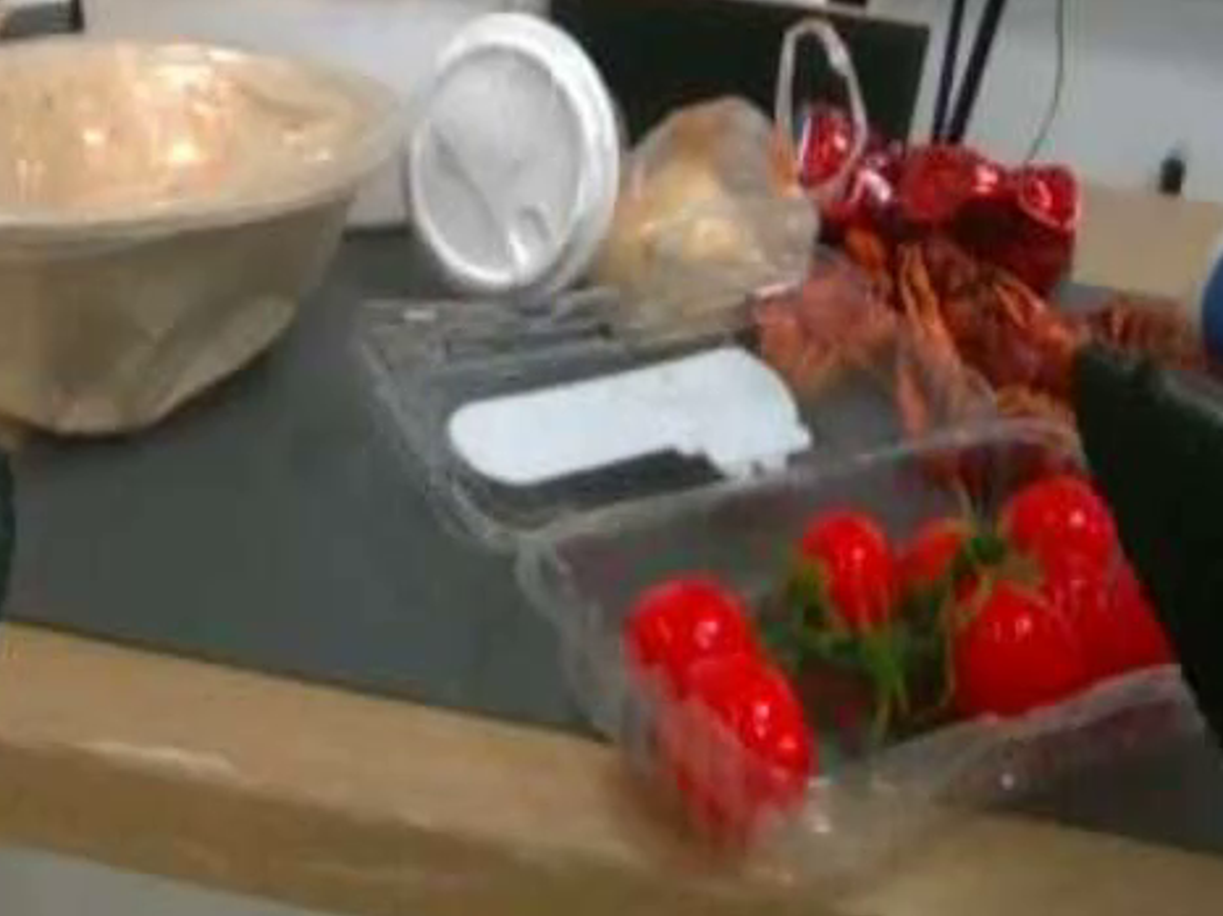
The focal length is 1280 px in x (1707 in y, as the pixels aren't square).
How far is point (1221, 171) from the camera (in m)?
2.850
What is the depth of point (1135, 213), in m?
0.766
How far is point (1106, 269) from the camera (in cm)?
65.4
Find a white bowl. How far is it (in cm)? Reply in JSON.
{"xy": [166, 284], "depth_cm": 33.9}
